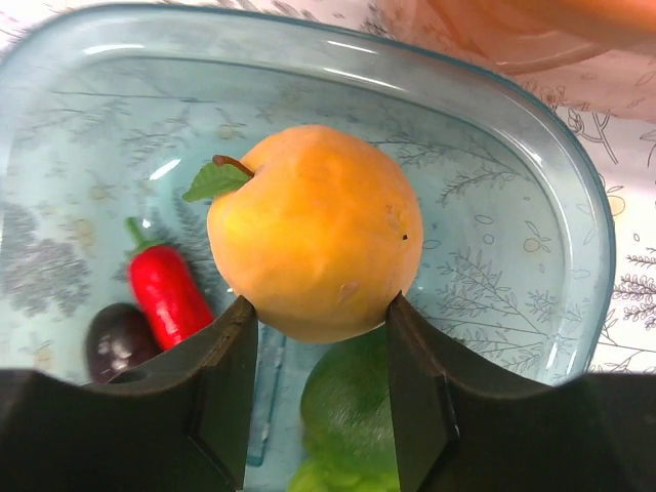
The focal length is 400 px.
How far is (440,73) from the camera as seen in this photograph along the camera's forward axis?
200 mm

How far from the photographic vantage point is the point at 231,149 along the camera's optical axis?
0.22m

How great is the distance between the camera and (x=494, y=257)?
217mm

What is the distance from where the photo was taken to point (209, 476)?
0.08 metres

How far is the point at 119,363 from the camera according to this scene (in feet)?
0.70

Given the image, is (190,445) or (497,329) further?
(497,329)

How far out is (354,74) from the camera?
20.5 centimetres

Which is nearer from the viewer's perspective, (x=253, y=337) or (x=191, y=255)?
(x=253, y=337)

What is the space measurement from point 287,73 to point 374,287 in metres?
0.14

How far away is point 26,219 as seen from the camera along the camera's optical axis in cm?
24.6

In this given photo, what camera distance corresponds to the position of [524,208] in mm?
210

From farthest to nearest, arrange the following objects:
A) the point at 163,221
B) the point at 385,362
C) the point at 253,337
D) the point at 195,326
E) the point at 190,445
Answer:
1. the point at 163,221
2. the point at 195,326
3. the point at 385,362
4. the point at 253,337
5. the point at 190,445

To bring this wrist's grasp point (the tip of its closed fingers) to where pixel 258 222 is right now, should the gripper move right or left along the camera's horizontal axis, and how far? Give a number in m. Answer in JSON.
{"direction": "left", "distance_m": 0.019}

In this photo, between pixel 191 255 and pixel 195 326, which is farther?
pixel 191 255

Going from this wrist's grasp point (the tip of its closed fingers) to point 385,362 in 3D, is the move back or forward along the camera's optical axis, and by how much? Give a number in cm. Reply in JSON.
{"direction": "forward", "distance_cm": 3.4}

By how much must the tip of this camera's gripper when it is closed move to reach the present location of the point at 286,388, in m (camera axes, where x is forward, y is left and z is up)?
(0.101, 0.025, -0.067)

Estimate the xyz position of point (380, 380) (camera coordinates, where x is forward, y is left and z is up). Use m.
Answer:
(0.180, -0.023, -0.058)

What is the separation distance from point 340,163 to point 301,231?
0.081 ft

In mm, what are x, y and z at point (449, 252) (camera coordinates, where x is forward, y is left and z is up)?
(219, -66, -1)

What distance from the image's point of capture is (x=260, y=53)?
0.21 meters

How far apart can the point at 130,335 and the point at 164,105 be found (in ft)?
0.42

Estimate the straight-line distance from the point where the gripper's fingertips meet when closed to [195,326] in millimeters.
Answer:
98

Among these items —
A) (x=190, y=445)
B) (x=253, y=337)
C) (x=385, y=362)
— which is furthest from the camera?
(x=385, y=362)

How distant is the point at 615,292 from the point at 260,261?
20.0 cm

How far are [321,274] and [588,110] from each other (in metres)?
0.17

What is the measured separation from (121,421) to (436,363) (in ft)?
0.19

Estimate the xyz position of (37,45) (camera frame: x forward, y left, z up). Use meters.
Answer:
(0.221, 0.162, 0.114)
